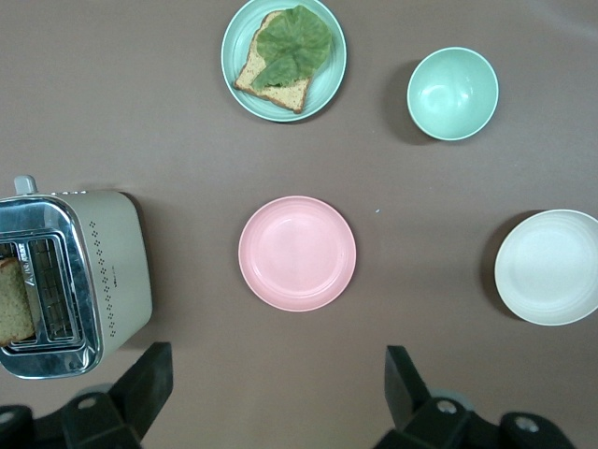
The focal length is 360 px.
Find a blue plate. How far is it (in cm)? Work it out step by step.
Pixel: (246, 22)
Endpoints: (221, 60), (346, 60)
Size in pixels = 346 - 221 = 125 px
Actual size ≈ 19.9 cm
Distance = focal length · actual size / size in pixels = 360 · 19.9 / 125 = 57.3 cm
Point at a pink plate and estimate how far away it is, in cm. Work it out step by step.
Pixel: (297, 252)
Endpoints: (239, 253), (355, 253)
Size in pixels = 355 - 239 = 116 px
Actual size ≈ 20.0 cm
Distance = focal length · actual size / size in pixels = 360 · 20.0 / 116 = 62.1 cm
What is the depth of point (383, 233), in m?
0.621
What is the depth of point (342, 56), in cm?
57.1
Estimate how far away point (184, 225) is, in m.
0.636
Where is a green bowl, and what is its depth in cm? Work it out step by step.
Pixel: (453, 84)
Endpoints: (453, 47), (453, 139)
Size in pixels = 139 - 47 = 92 px
Actual size ≈ 13.5 cm
Distance = focal length · actual size / size in pixels = 360 · 13.5 / 92 = 52.8 cm
